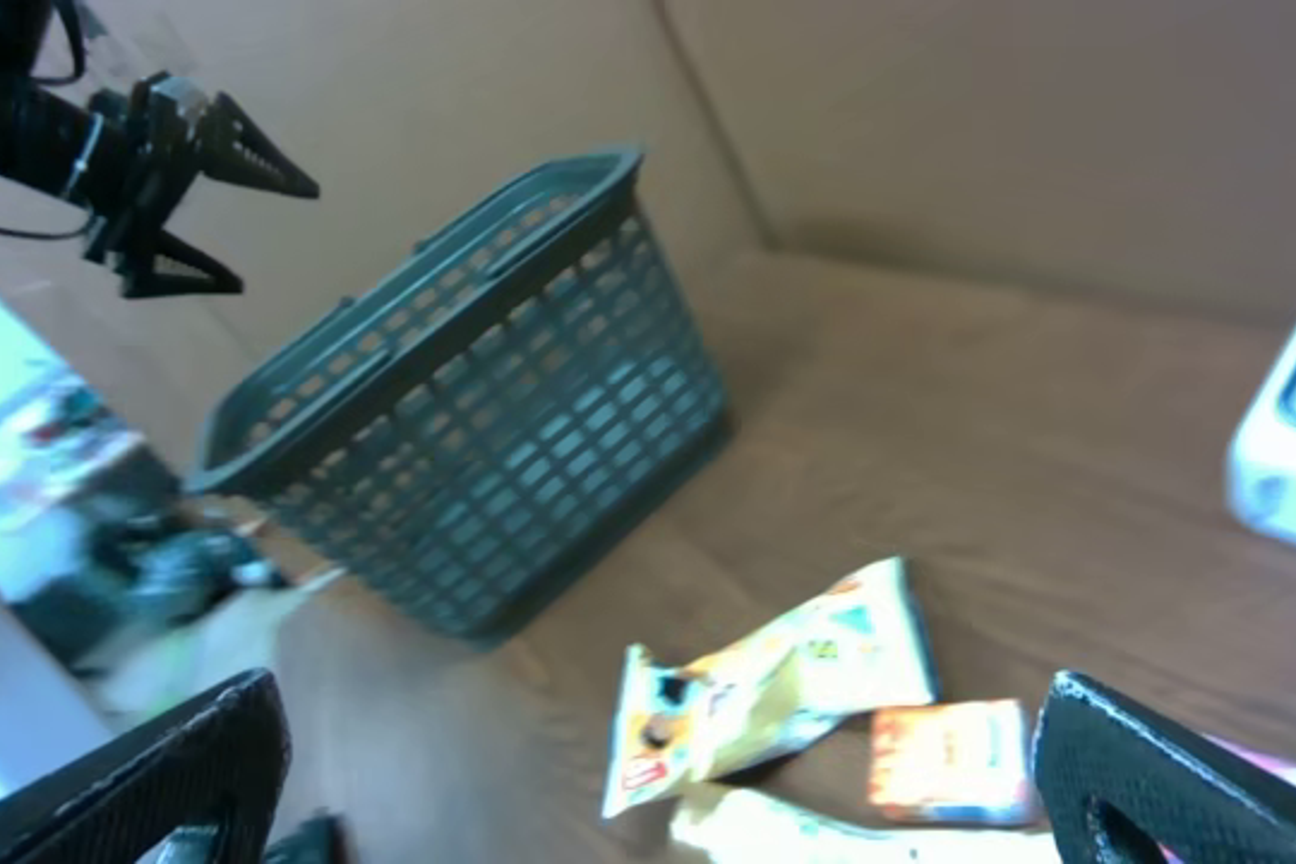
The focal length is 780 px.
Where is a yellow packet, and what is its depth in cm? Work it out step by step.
Location: (716, 716)
Endpoints: (612, 734), (917, 626)
Span in pixels = √((917 − 612)² + (734 − 626)²) = 324 px
True span ≈ 19.2 cm
Distance from the camera = focal length × true span / span in pixels = 780 × 19.2 / 324 = 46.2 cm
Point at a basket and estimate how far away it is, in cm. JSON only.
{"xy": [481, 418], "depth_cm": 60.1}
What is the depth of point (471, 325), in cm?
56.8
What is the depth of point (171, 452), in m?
0.88
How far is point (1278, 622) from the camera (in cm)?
38.4
